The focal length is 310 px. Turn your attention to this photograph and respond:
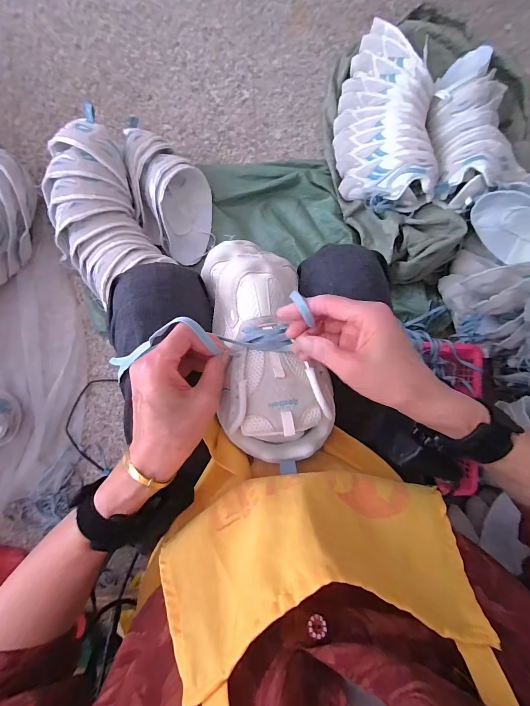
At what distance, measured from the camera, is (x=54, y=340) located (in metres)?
0.769

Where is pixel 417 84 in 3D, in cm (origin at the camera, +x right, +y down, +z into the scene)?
(34.9, -61.6, 70.4)

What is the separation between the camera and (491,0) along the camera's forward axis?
871 millimetres

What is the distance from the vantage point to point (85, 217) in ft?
2.087

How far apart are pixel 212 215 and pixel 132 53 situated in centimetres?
47.6

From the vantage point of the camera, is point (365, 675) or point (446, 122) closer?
point (365, 675)

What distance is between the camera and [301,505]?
0.230 m

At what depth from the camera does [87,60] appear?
80.1cm

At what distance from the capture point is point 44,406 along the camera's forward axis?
2.448 feet

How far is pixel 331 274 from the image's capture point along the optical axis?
13.48 inches

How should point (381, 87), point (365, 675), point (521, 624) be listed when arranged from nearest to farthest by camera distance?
point (365, 675) < point (521, 624) < point (381, 87)

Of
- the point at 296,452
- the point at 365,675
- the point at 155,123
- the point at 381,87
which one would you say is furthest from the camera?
the point at 155,123

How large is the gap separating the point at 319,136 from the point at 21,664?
3.514ft

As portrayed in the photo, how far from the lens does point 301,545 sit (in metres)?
0.200

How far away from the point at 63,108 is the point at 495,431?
1.129 meters

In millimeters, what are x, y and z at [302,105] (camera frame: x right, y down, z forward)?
(103, -677, 840)

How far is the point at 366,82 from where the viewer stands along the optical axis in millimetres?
742

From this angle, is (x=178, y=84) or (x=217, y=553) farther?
(x=178, y=84)

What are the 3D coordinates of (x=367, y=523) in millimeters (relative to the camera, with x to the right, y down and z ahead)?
(80, 134, 240)

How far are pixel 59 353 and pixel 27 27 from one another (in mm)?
838

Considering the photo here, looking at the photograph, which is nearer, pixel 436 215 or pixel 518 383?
pixel 436 215

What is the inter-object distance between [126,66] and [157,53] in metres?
0.091

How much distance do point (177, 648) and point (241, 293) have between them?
0.949 feet
